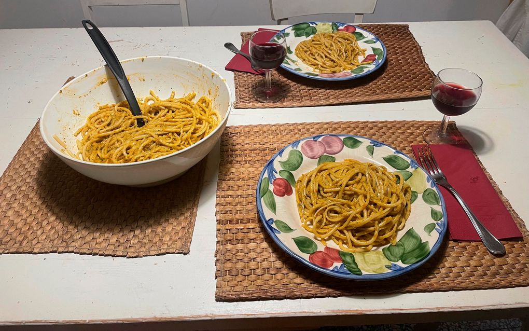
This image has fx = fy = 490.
Please report the distance between the lens and the folded napkin at pixel <471, 194>. [cm]

It's roughly 72.3 cm from the lens.

Give the depth of the woven placemat at pixel <362, 89> relative to the camera. [cm]

It's 94.2 cm away.

the depth at the large white serving bowl in cm?

Depth: 84.0 cm.

Is pixel <359, 174> nearer to the point the photo was taken from than the floral rim plate at pixel <335, 258>? (yes/no)

No

